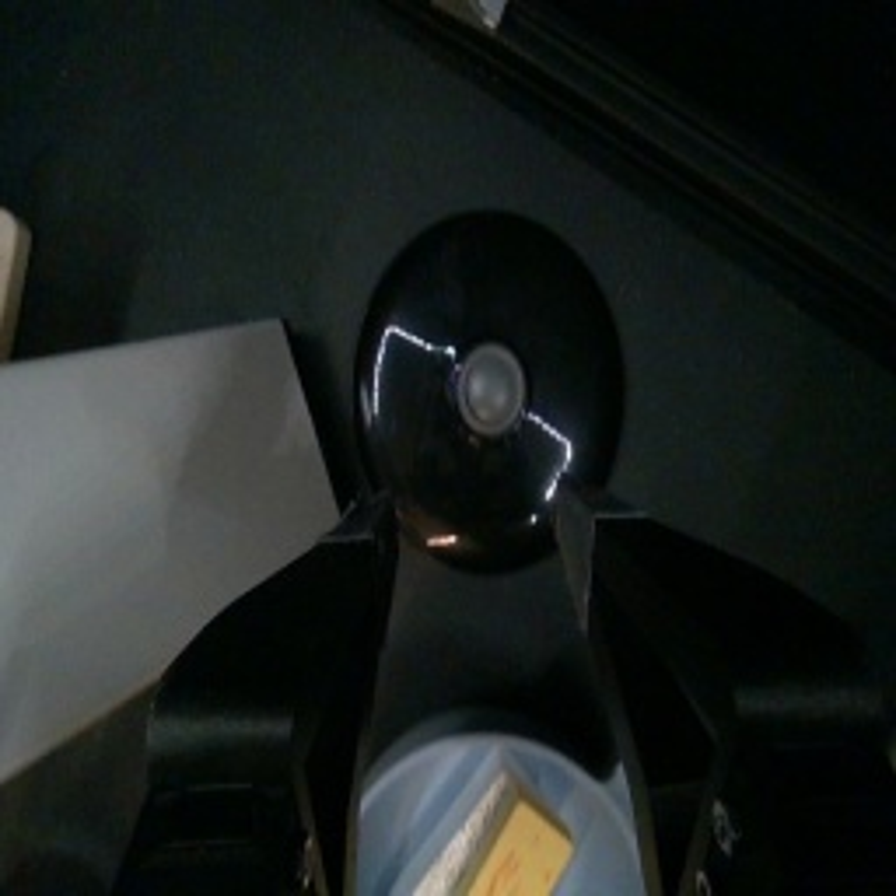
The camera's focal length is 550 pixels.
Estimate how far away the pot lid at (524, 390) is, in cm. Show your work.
Actual span: about 12.0 cm
Endpoints: (358, 390), (621, 390)
Span in pixels = 621 - 358 = 263 px
Distance = focal length * actual span / span in pixels = 550 * 12.0 / 263 = 25.1 cm
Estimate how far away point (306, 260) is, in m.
0.265
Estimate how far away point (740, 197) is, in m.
0.247
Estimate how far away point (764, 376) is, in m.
0.252
